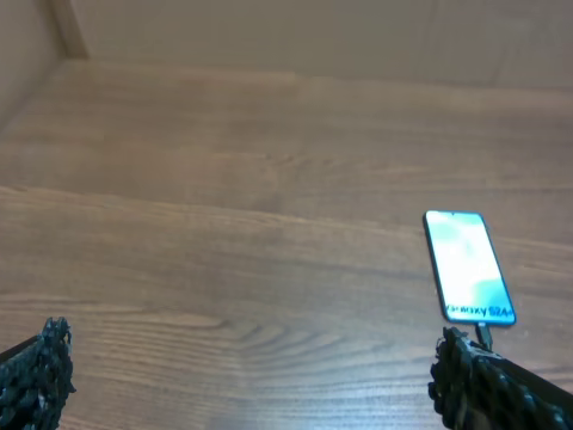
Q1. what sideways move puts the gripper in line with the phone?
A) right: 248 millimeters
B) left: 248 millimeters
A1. A

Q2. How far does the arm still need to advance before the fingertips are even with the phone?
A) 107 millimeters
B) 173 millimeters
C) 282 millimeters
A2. C

